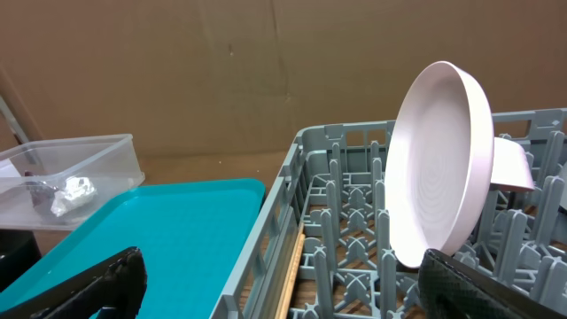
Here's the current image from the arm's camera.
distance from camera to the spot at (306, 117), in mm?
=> Approx. 606 mm.
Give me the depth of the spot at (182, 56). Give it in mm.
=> Approx. 608 mm.
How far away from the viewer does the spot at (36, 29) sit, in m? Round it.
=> Approx. 0.66 m.
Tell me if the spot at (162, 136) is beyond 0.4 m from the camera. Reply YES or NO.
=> YES.
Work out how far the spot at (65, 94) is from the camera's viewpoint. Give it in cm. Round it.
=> Approx. 73 cm.
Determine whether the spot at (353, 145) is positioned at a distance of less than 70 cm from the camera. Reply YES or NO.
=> YES.
